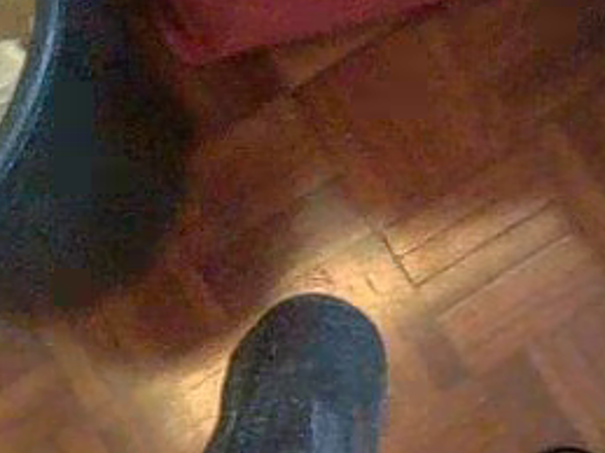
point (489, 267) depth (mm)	637
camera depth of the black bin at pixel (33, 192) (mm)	444
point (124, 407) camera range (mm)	672
